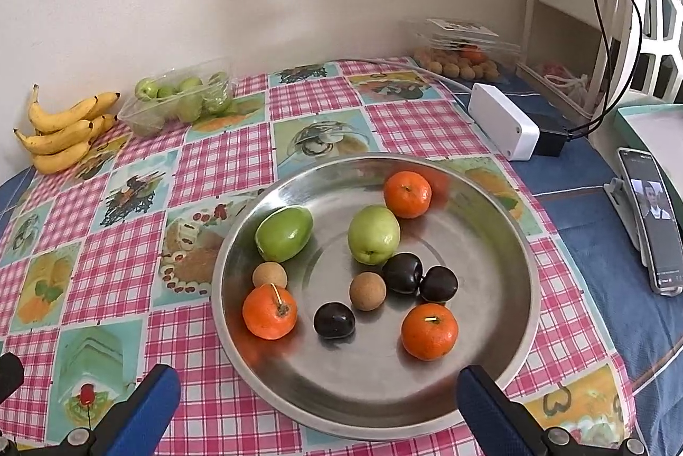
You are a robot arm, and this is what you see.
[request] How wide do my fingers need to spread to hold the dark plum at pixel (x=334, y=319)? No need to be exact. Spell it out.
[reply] twenty-eight millimetres
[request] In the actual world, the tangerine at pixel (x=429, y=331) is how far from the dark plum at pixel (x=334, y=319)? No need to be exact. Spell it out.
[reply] sixty-one millimetres
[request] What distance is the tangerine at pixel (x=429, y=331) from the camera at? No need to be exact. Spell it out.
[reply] one hundred eighty-five millimetres
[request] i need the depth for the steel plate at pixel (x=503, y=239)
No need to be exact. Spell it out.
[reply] two hundred twenty-one millimetres
